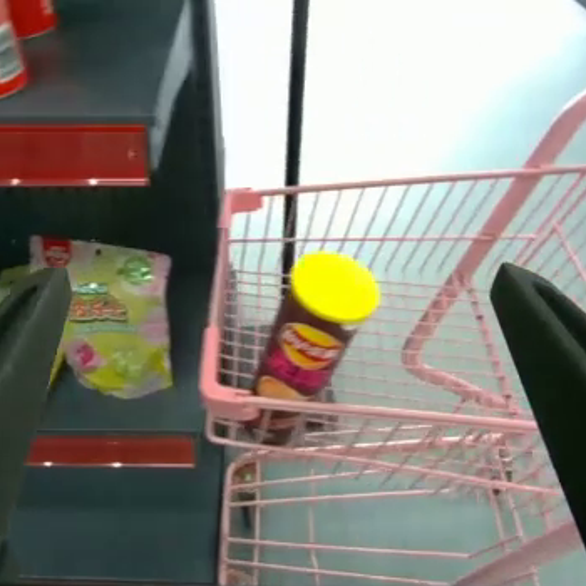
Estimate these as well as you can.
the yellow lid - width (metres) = 0.066
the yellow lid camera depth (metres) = 0.409
